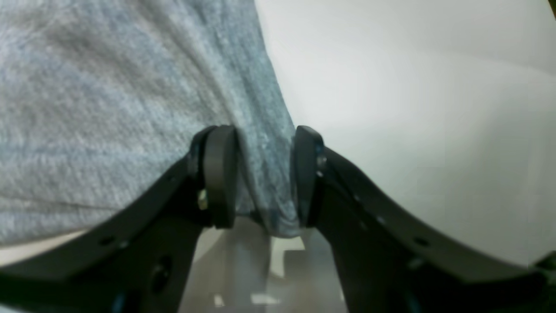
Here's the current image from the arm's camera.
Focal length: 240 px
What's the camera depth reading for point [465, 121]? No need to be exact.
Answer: 15 cm
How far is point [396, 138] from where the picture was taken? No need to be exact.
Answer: 13 cm
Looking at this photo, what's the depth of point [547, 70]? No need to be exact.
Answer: 17 cm
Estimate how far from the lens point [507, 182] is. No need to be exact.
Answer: 16 cm
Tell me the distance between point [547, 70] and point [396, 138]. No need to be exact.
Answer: 14 cm
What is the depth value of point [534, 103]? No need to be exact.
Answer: 16 cm
